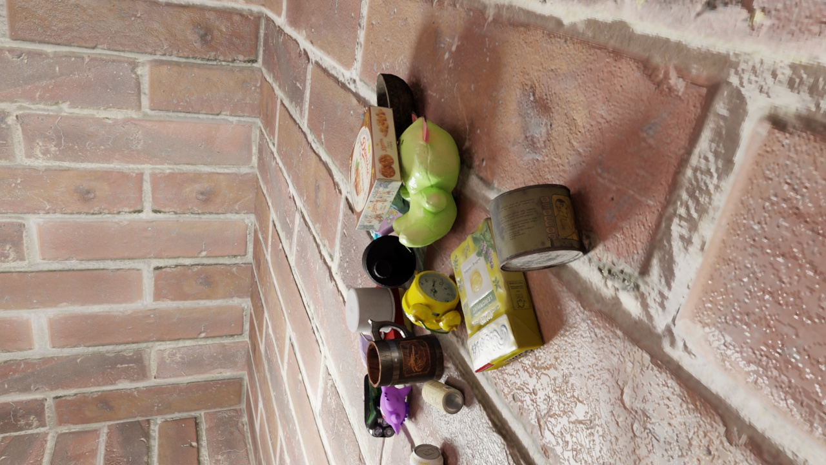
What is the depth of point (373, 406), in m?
1.185
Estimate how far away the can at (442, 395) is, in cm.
92.7
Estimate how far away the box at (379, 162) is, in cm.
108.6
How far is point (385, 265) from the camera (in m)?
0.954
